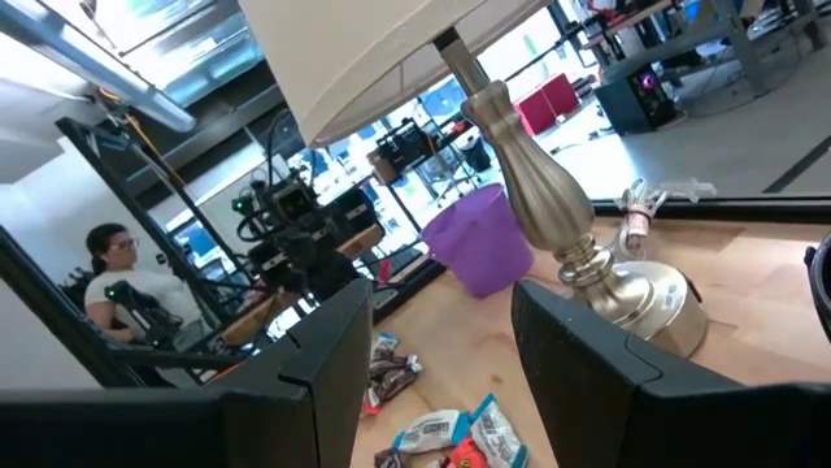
Q1. What depth does the camera see the lampshade at pixel (353, 57) at, in cm?
A1. Approximately 21.7 centimeters

Q2. Is my end effector aligned on the lampshade at pixel (353, 57) inside 3.1 centimeters?
A2. No

